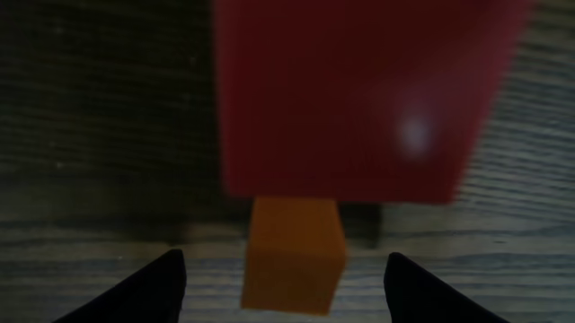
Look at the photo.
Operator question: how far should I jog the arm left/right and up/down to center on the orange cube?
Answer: 0.004 metres to the right, 0.022 metres up.
